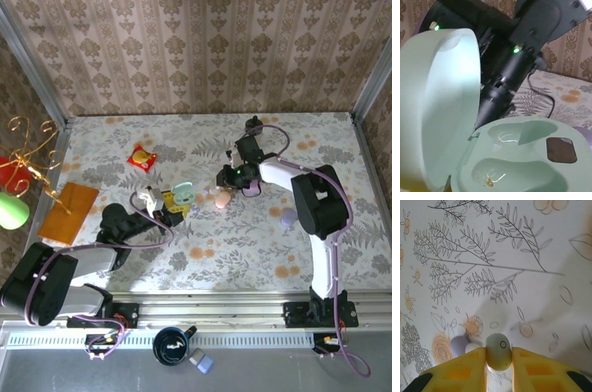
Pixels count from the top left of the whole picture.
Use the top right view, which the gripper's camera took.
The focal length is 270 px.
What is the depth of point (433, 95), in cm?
7.3
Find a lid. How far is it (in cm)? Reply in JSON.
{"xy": [431, 108], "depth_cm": 7.0}
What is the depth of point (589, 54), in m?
0.759
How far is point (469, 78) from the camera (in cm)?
9.9
